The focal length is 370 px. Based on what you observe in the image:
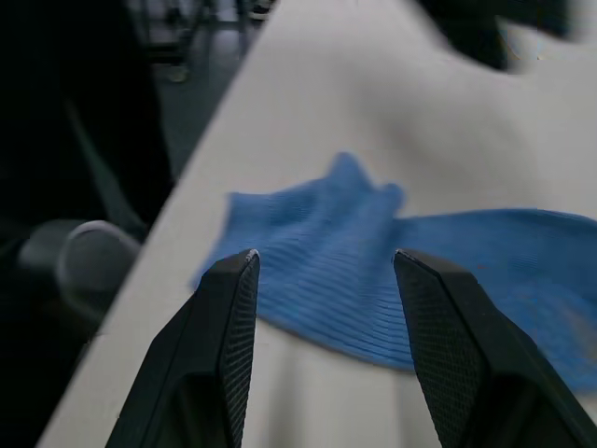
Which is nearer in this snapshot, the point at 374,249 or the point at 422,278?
the point at 422,278

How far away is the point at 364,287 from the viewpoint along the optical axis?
0.161 meters

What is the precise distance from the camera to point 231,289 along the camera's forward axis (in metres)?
0.071

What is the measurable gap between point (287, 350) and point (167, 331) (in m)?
0.099

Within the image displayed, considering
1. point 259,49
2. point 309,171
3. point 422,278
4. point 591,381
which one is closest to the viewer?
point 422,278

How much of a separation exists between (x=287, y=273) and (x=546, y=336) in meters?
0.114

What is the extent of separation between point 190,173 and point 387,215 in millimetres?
114

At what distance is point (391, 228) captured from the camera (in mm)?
190

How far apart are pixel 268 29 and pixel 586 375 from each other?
13.77 inches

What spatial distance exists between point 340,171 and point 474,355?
15.9cm

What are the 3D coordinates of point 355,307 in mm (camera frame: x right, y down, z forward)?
(25, 35, 155)

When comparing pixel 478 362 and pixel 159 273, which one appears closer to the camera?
pixel 478 362

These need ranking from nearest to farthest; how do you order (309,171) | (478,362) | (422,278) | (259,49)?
(478,362) < (422,278) < (309,171) < (259,49)

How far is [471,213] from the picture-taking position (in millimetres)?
196

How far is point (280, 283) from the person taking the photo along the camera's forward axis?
164 millimetres

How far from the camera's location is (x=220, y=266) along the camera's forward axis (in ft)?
0.262

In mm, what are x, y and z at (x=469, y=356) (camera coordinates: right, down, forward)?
(29, 22, 61)

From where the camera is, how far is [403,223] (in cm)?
19.5

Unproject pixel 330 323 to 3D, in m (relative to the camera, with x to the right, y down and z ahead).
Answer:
(0.014, 0.040, 0.150)

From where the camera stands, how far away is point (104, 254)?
31.9 centimetres

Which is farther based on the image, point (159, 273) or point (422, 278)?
point (159, 273)

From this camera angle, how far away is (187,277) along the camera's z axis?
16.8 centimetres

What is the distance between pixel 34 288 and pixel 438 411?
31.1cm
